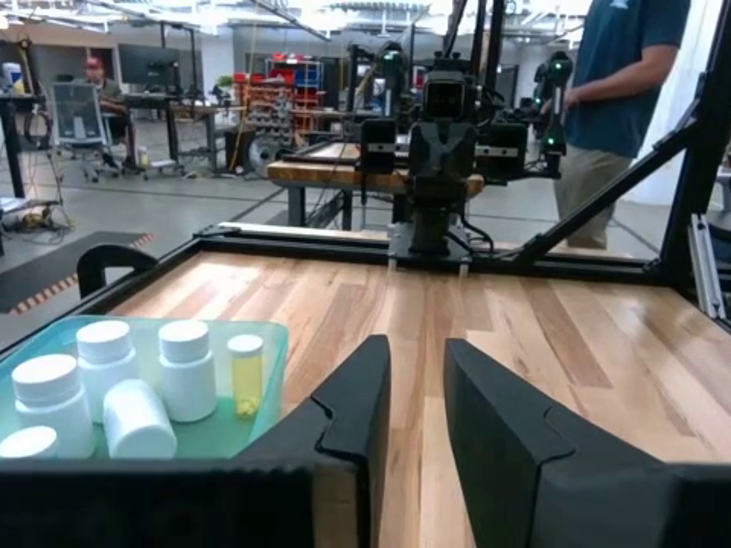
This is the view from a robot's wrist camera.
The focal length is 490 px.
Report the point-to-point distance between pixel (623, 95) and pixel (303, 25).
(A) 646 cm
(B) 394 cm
B
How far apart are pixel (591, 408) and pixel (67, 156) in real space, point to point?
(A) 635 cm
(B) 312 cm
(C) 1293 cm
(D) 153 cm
A
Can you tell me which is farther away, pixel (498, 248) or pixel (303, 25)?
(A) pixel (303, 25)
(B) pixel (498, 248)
A
